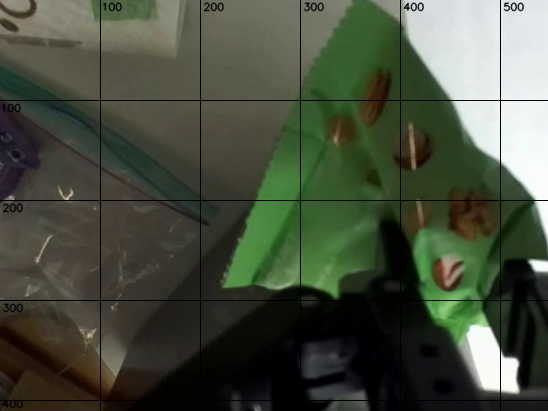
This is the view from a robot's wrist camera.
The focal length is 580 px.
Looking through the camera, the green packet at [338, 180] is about one hundred sixty-eight millimetres away.
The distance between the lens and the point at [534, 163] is three hundred fifty-three millimetres.
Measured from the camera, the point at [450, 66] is three hundred twenty-eight millimetres away.
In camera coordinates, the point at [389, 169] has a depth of one hundred fifty-five millimetres.
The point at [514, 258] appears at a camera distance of one hundred thirty-eight millimetres.
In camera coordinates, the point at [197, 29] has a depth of three hundred thirty-one millimetres.
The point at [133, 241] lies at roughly three hundred eighty-four millimetres from the camera.
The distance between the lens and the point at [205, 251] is four hundred millimetres.
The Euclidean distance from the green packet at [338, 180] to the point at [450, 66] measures one hundred ninety-four millimetres.
